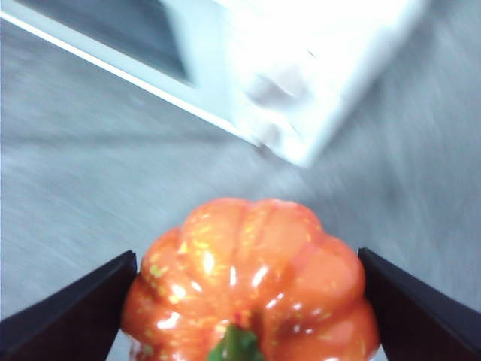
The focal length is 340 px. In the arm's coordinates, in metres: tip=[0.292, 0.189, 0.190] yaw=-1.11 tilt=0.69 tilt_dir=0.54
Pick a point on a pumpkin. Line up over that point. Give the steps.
Pumpkin: at (251, 289)
Spot straight below the gripper: (249, 260)
Error right in the image ≈ 0.003 m
Error up in the image ≈ -0.010 m
Image right, in the arm's axes = (cos(yaw), sin(yaw)) = (cos(-1.11), sin(-1.11)) = (0.445, -0.896)
Image up, in the arm's axes = (-sin(yaw), cos(yaw)) = (0.896, 0.445)
Move = error right * image right + error up * image up = 0.003 * (0.445, -0.896) + (-0.010) * (0.896, 0.445) = (-0.008, -0.007) m
Goal = tip + move = (0.292, 0.189) + (-0.008, -0.007) = (0.284, 0.182) m
Distance to move = sqrt((-0.008)^2 + (-0.007)^2) = 0.011 m
Lined up already (within 0.02 m)? 0.011 < 0.02, so yes
